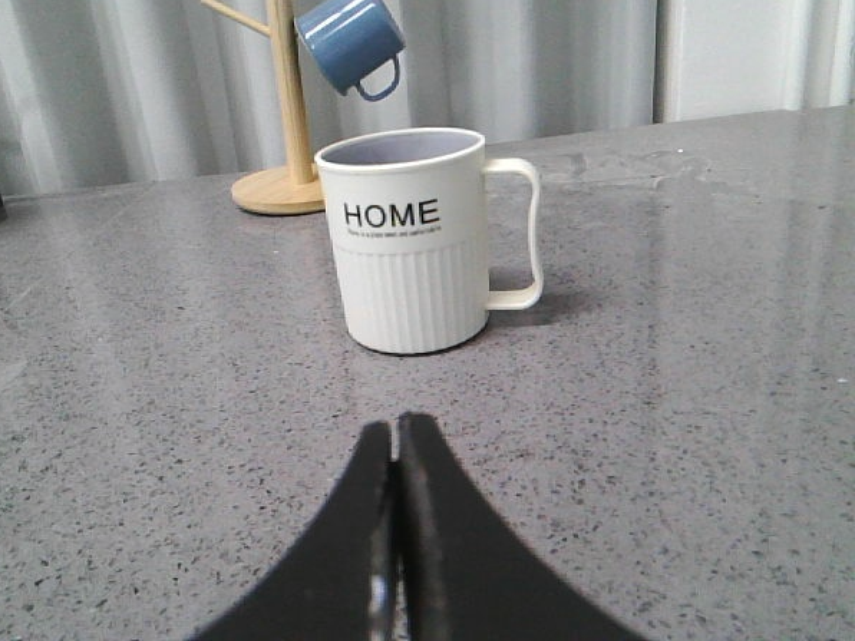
Input: From the hand camera, give the cup located at (x=403, y=190)'s vertical offset from the gripper centerline. Answer in cm.
Output: 0.6 up
Input: Checking: how far is the cup located at (x=403, y=190) from my camera right now in cm?
Output: 28.6
